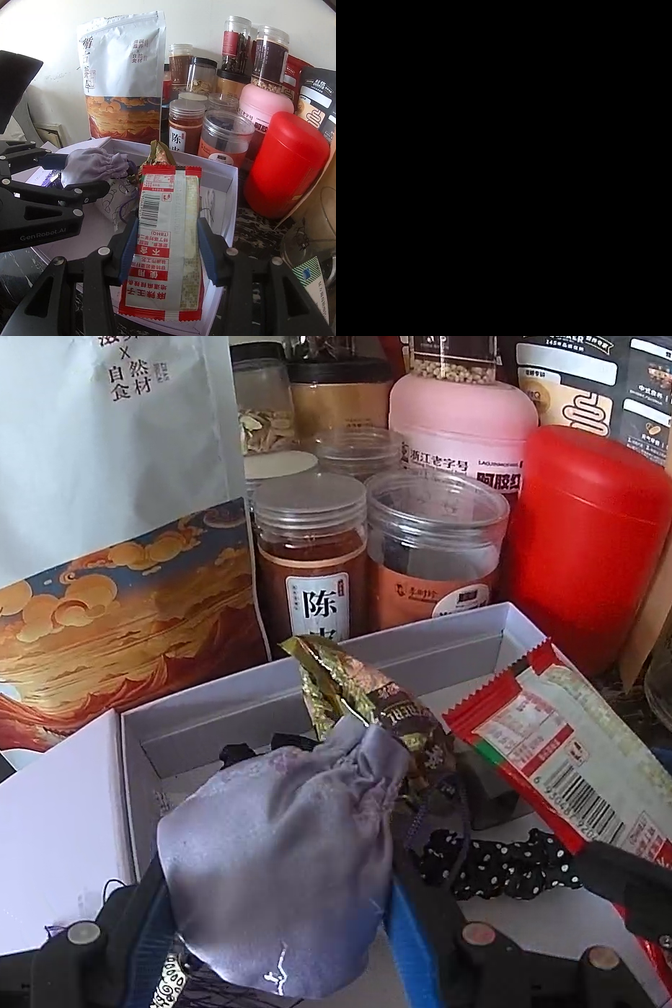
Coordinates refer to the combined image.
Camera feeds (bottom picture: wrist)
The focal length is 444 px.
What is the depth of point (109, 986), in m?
0.06
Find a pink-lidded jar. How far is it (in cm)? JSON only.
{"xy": [462, 418], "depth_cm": 20.7}
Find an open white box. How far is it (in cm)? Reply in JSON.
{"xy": [217, 703], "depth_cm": 21.8}
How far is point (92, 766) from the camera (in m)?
0.19
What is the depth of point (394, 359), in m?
0.25
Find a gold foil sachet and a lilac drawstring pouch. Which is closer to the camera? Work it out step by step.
Gold foil sachet: pixel (347, 689), depth ≈ 19.0 cm
Lilac drawstring pouch: pixel (282, 861), depth ≈ 9.5 cm
Compare the depths: 9.5 < 19.0
Closer to the camera: lilac drawstring pouch
